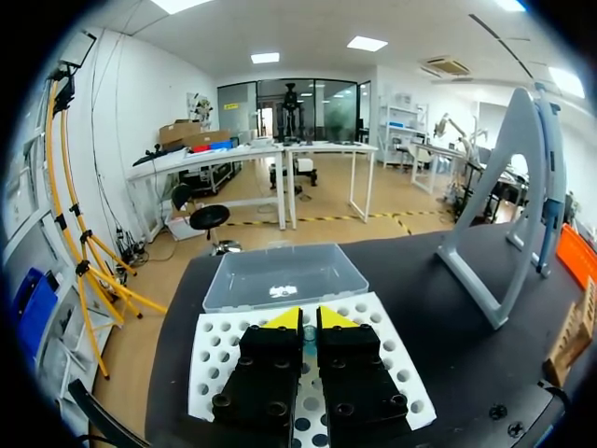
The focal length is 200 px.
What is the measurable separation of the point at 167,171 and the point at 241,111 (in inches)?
170.64

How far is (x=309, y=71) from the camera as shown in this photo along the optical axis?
13.339 feet

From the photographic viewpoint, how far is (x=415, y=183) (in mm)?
2995

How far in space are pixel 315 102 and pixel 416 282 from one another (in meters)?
5.751

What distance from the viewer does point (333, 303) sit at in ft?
0.425

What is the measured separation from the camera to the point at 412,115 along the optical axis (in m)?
3.670

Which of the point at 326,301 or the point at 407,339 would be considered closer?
the point at 326,301

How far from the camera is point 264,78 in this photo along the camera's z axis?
13.243ft

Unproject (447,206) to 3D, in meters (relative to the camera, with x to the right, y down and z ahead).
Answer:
(1.991, -0.388, 2.325)

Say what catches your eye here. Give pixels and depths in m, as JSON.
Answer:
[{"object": "white perforated tip box", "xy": [386, 350], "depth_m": 0.101}]

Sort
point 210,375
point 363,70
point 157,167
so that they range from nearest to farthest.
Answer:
point 210,375 → point 157,167 → point 363,70

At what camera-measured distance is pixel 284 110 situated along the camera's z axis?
96.81 inches

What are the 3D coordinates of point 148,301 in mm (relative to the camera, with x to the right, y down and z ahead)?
(-972, 415, 862)

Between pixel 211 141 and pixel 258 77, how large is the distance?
340.7 centimetres

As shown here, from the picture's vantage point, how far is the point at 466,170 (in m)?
1.713

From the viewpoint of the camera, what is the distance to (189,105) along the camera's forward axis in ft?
8.774

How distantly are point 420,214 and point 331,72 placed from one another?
15.560 ft

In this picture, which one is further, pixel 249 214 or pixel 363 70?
pixel 363 70
